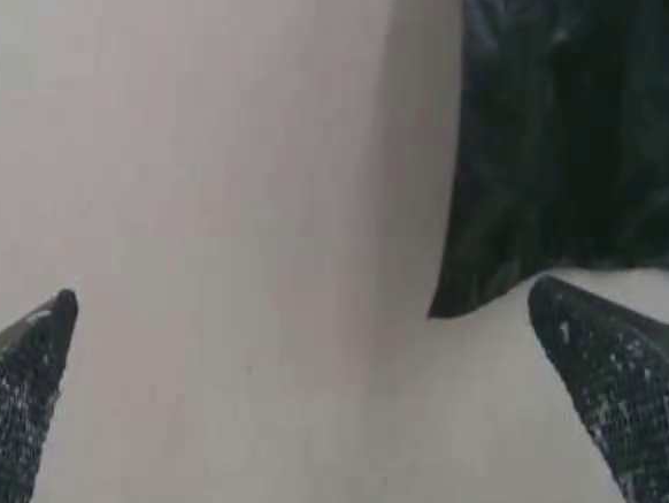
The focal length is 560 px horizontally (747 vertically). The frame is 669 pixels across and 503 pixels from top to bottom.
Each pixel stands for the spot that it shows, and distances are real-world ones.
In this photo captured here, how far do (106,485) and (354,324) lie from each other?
27.0 centimetres

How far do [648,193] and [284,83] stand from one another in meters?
0.325

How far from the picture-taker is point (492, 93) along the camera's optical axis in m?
0.396

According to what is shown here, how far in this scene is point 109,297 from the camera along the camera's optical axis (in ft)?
1.556

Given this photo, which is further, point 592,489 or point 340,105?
point 592,489

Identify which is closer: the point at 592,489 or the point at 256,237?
the point at 256,237

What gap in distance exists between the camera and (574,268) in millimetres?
533

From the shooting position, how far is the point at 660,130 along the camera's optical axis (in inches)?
19.92

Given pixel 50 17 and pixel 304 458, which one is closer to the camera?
pixel 50 17

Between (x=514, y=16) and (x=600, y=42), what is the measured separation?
0.322 ft

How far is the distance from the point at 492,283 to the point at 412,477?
195mm

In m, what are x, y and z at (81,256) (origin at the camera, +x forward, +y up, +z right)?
(0.459, -0.003, -0.218)

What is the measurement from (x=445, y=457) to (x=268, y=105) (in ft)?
1.032

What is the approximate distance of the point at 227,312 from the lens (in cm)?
49.6

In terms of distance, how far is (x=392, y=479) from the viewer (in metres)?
0.571

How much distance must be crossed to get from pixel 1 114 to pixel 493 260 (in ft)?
1.285

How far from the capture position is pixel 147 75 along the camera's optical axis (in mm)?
425

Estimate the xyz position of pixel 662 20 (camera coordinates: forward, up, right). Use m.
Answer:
(0.473, 0.136, 0.254)

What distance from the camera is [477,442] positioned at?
573 mm

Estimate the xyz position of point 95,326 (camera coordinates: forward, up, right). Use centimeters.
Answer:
(48.0, -5.0, -21.4)

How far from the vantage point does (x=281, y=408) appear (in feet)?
1.742
